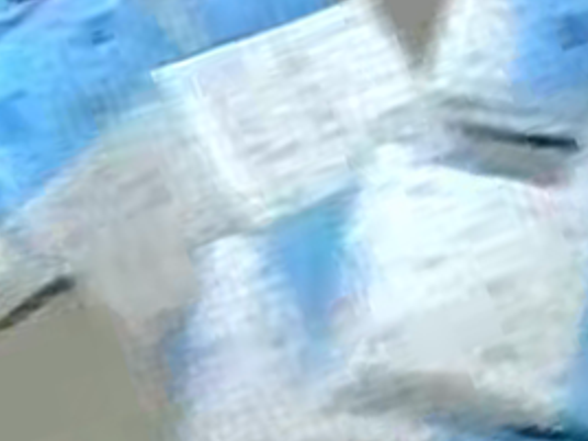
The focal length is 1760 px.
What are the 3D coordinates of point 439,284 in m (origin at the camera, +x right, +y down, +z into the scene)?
(0.047, 0.020, 0.564)

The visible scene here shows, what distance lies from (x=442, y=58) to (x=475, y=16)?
0.019m

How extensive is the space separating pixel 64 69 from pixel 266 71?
0.072 m

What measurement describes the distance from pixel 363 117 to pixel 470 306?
3.17 inches

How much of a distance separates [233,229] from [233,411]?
2.73 inches

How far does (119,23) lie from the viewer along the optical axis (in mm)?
637

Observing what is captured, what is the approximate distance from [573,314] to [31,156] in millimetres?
204

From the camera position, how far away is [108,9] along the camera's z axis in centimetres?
64.2

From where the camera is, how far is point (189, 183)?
0.620 meters

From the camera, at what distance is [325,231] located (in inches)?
22.84

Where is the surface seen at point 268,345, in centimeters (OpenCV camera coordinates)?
(-0.8, 4.1, 58.4)

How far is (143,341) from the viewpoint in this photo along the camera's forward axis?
0.617m

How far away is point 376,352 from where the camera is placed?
567 mm

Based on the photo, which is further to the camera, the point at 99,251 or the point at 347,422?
the point at 99,251

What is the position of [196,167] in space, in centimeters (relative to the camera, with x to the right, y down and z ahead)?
(-3.4, -1.8, 61.9)

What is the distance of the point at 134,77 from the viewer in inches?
24.76

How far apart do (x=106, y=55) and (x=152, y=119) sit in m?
0.030

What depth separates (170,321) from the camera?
2.020 feet

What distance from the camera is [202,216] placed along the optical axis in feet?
2.024
